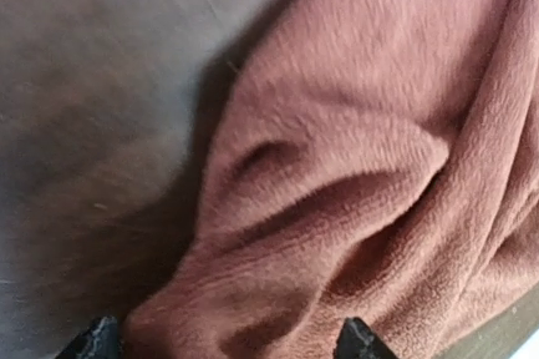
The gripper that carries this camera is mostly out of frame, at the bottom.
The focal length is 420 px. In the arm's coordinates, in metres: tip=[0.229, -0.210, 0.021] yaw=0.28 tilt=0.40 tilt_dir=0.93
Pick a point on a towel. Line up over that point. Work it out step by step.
Towel: at (412, 137)
Where the gripper would land: (216, 323)
Offset right in the image ≈ 0.052 m
Offset up in the image ≈ 0.046 m
Image right, in the arm's axes = (cos(yaw), sin(yaw)) = (cos(0.28), sin(0.28)) = (0.961, 0.276)
Image up, in the arm's axes = (-sin(yaw), cos(yaw)) = (-0.276, 0.961)
Move = offset right · image right + offset up · image up = 0.052 · (0.961, 0.276) + 0.046 · (-0.276, 0.961) = (0.037, 0.059) m
Goal = tip + move = (0.229, -0.210) + (0.037, 0.059) = (0.266, -0.151) m
Length of the move = √(0.037² + 0.059²) = 0.070 m
Lined up to begin with (within 0.02 m)? 0.070 ≥ 0.02, so no
